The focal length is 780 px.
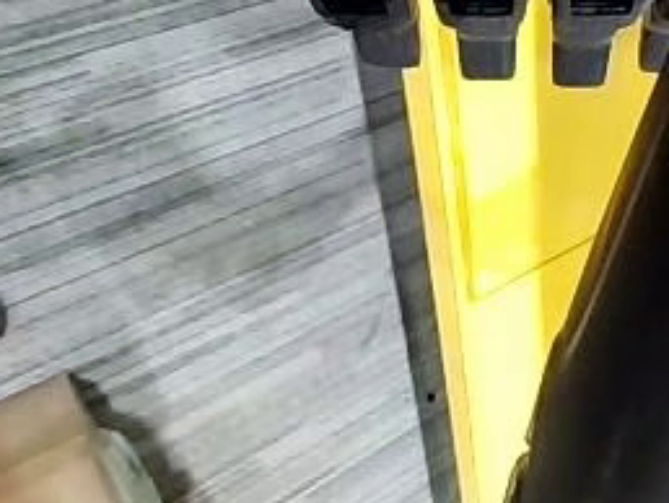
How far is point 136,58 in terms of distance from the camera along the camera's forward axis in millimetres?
679

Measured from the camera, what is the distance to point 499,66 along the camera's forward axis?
176 millimetres

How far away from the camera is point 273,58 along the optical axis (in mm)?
719

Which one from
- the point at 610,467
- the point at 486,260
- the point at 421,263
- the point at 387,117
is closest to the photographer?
the point at 610,467

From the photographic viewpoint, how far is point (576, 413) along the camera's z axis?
2.68 inches

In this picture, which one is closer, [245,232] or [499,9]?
[499,9]

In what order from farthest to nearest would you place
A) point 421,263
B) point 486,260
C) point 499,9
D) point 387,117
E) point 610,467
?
point 421,263 > point 387,117 > point 486,260 > point 499,9 > point 610,467

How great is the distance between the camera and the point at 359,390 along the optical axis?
3.167 ft

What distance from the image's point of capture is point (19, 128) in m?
0.68

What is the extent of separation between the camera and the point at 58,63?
26.09 inches

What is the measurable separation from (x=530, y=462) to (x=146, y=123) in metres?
0.67

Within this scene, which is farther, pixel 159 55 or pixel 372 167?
pixel 372 167

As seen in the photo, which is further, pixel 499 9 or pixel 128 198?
pixel 128 198

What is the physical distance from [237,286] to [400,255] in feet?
0.57

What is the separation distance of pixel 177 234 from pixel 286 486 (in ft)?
1.20

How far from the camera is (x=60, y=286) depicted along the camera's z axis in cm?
75.4

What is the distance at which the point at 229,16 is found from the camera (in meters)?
0.69

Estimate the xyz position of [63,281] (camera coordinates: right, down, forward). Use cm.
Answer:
(-21.6, 1.9, 75.2)

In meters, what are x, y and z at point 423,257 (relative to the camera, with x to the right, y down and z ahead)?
(0.100, 0.008, 0.903)

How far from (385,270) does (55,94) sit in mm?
371

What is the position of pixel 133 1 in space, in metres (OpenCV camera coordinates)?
(-0.153, -0.197, 0.656)

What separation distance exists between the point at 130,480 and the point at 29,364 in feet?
0.43

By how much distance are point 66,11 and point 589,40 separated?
563 millimetres
